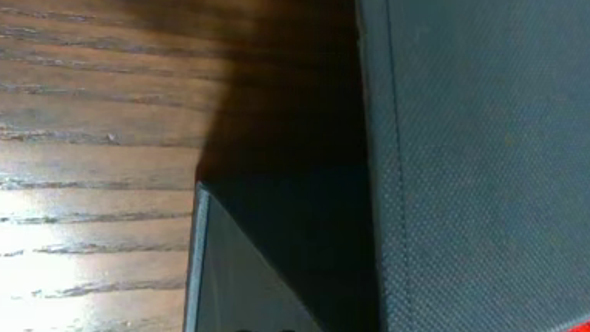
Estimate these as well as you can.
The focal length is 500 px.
<question>Give the depth of pixel (558, 121) relative to the camera.</question>
<answer>Depth: 10.0 centimeters.</answer>
<question>Determine whether pixel (40, 254) or the lid at (536, 101) is closer to the camera.</question>
<answer>It looks like the lid at (536, 101) is nearer.</answer>
<question>is the box wall at (226, 255) closer than 6.6 centimeters to the camera</question>
<answer>No.</answer>
<question>Please compute the straight-line distance between the lid at (536, 101) and pixel (522, 36).</question>
<answer>1.2 centimeters</answer>
<question>What's the range from the camera to pixel (76, 158)?</question>
<answer>Approximately 12.0 centimeters.</answer>
<question>Distance between the box wall at (226, 255) and pixel (558, 121) please</question>
<answer>Just about 8.1 centimeters.</answer>
<question>What is the Euclidean distance between pixel (271, 221) and pixel (439, 99)?</question>
<answer>They're about 5.6 centimeters apart.</answer>
